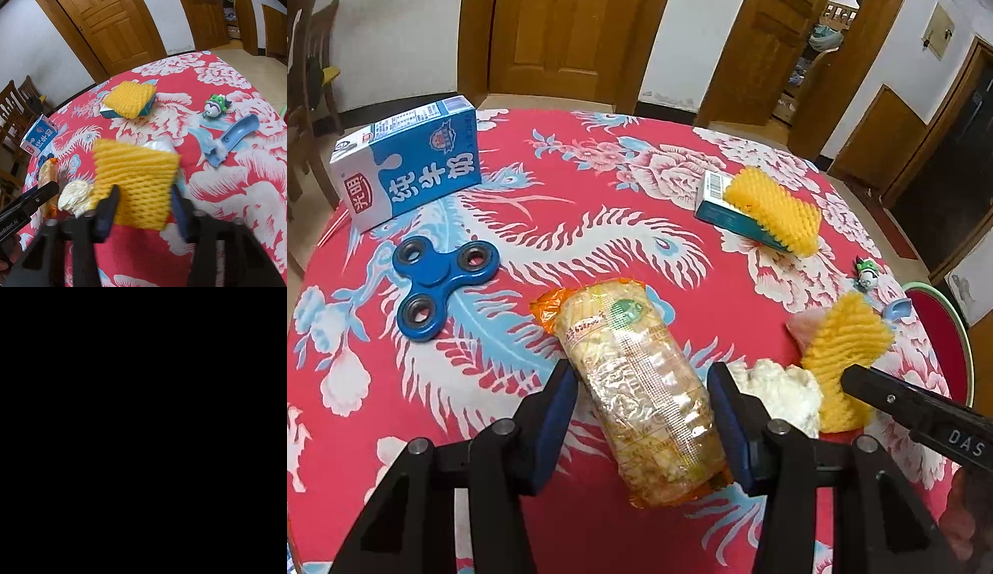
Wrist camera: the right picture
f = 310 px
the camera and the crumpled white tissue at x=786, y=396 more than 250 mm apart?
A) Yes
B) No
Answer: B) No
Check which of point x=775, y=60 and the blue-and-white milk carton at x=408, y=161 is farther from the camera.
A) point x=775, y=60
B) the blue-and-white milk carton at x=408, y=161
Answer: A) point x=775, y=60
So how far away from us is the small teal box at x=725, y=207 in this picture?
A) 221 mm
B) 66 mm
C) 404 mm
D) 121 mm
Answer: A) 221 mm
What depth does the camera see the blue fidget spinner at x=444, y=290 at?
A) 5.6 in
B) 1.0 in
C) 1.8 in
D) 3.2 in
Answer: A) 5.6 in
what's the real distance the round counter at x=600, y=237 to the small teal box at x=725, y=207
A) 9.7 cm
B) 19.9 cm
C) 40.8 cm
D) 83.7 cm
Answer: A) 9.7 cm
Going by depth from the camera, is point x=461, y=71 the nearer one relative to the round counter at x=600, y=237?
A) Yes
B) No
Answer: B) No
